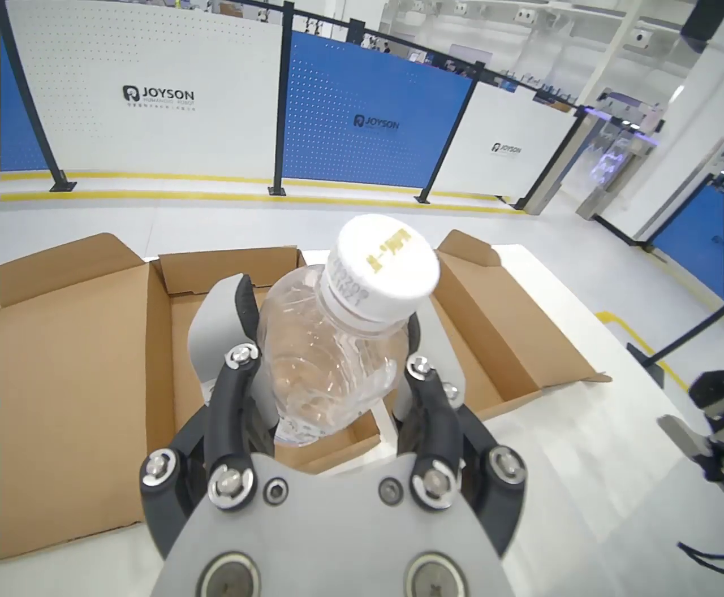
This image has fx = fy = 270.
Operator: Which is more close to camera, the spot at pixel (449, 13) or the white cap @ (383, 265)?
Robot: It's the white cap @ (383, 265).
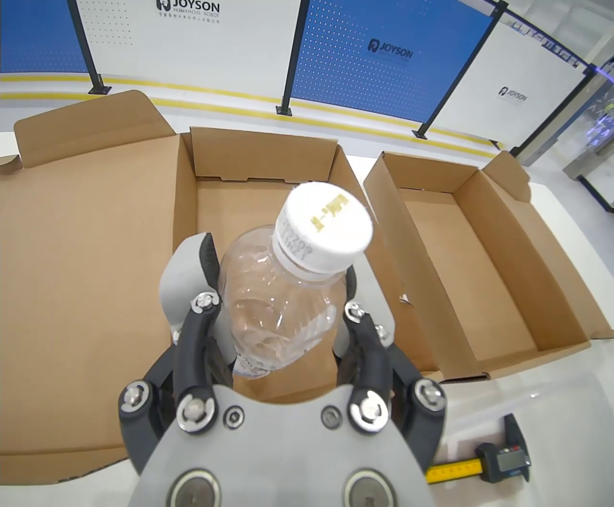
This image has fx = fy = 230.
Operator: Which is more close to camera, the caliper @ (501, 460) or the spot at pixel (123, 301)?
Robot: It's the spot at pixel (123, 301).
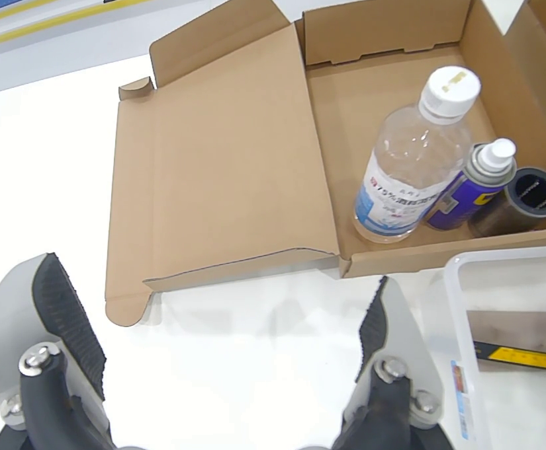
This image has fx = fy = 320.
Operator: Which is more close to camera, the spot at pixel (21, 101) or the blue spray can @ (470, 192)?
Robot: It's the blue spray can @ (470, 192).
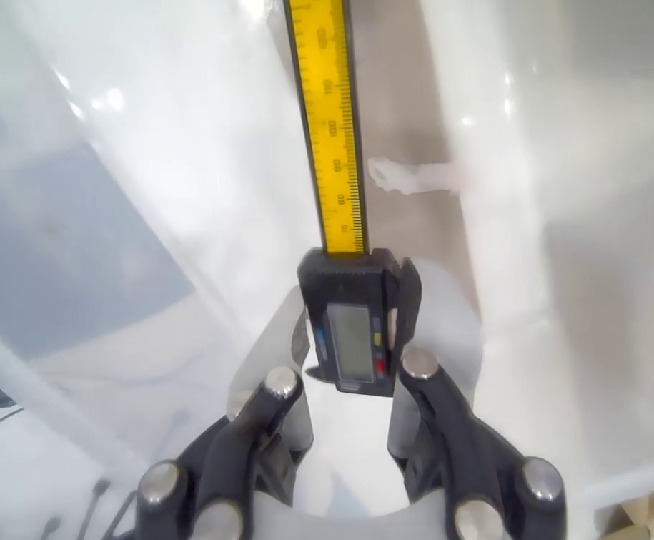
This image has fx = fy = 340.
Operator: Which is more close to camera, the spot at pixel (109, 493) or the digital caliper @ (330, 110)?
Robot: It's the digital caliper @ (330, 110).
